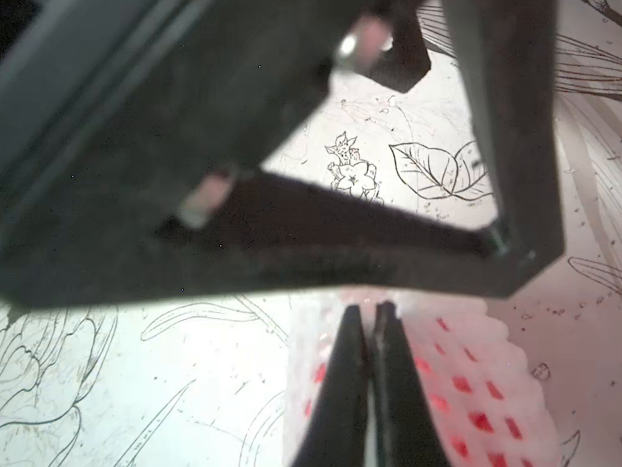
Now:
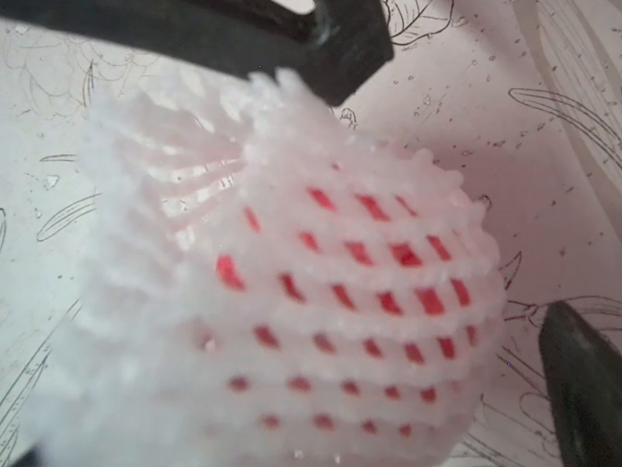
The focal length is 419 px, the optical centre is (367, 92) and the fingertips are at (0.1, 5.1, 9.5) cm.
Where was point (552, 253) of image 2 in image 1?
[612, 438]
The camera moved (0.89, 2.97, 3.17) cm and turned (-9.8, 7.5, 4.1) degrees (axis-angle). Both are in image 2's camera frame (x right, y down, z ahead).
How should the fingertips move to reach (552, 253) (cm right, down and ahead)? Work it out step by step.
In image 1: (612, 438)
Lens distortion: small, but non-square pixels can throw off triangulation
Estimated depth ~ 14.9 cm
Right of the camera ~ 6.6 cm
Down from the camera ~ 5.3 cm
Offset = (right, down, depth) - fingertips = (6.6, 5.3, 14.9) - (0.1, 5.1, 9.5) = (6.5, 0.2, 5.4) cm
Would the fingertips close on that exact spot? no
